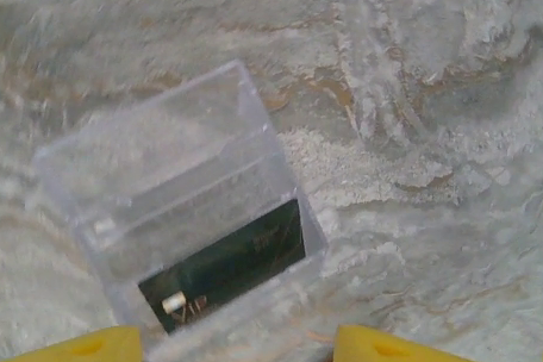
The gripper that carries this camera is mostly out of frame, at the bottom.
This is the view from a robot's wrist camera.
The dark rectangle located at x=257, y=251 sits on which side of the fingers, left or right?
right
Would a 4 inches advance of the TCP along its approach vector fall short of the dark rectangle located at x=257, y=251?
yes
